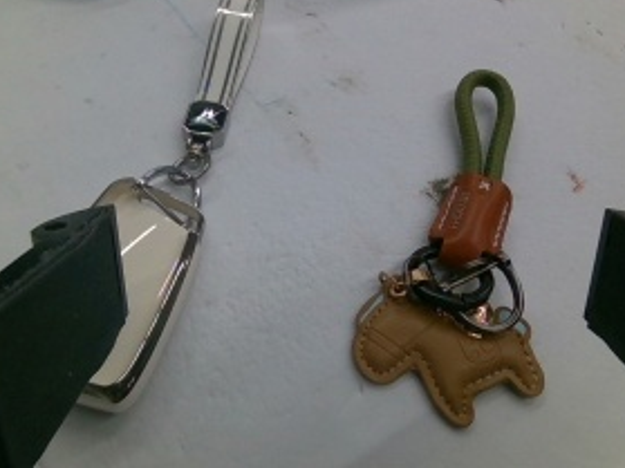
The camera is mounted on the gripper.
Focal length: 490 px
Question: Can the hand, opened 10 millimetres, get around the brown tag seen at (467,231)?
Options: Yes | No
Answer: No

